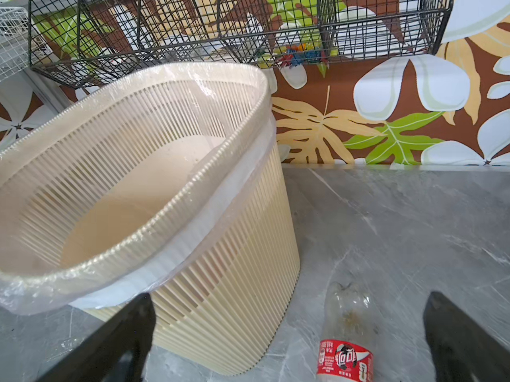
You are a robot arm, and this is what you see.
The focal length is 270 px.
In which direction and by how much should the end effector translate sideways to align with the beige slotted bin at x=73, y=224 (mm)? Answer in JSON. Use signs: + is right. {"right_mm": -249}
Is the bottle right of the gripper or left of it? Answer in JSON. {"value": "right"}
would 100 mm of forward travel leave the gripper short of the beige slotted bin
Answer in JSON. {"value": true}
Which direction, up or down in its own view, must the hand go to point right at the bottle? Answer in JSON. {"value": "down"}
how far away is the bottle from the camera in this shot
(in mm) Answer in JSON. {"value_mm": 289}
